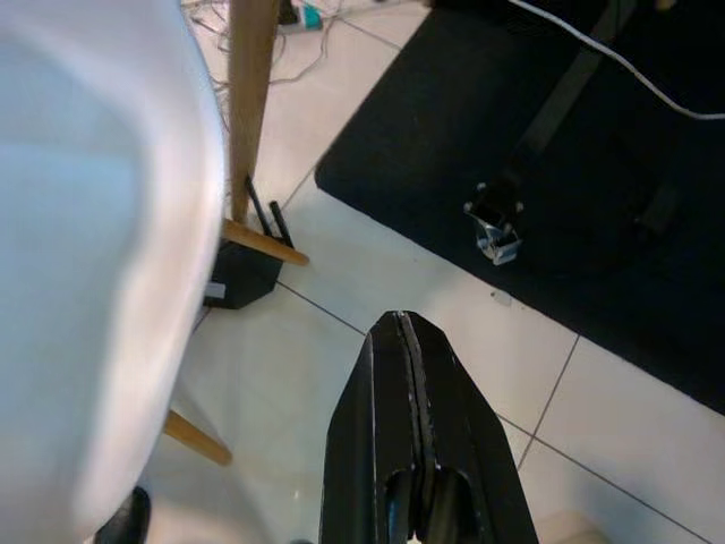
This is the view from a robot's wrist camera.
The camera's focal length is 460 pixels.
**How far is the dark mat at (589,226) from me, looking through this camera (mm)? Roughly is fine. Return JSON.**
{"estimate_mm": 887}

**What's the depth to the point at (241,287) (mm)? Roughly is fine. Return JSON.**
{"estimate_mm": 862}

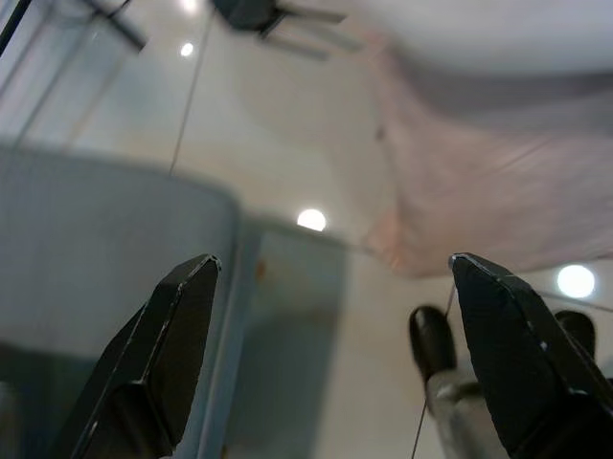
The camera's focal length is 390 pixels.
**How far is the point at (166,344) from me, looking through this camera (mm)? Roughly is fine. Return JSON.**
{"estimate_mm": 75}

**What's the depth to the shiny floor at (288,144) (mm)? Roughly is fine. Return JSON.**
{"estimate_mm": 830}

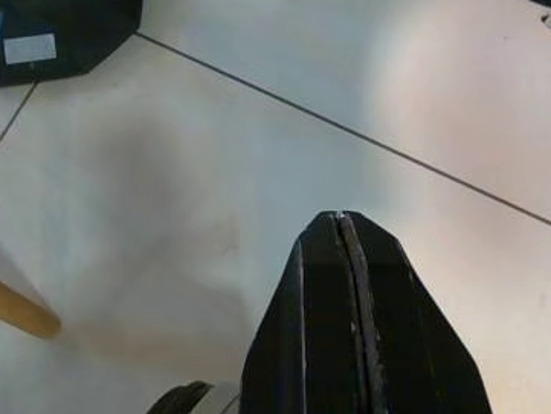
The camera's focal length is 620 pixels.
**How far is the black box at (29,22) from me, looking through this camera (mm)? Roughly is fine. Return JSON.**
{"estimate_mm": 643}

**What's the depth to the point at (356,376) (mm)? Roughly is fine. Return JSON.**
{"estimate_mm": 71}

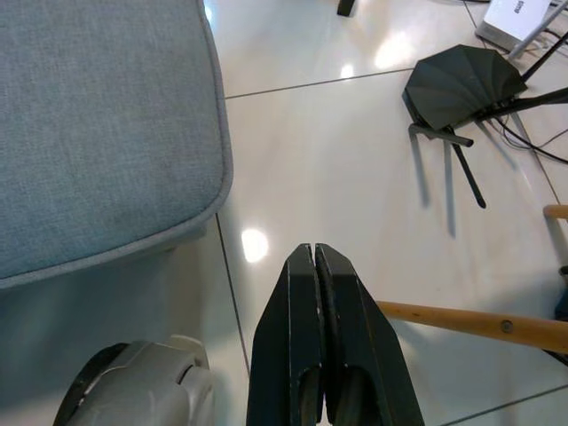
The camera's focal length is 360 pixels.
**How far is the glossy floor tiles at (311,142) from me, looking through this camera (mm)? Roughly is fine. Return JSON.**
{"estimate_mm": 611}

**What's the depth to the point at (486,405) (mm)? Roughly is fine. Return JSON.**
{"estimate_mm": 533}

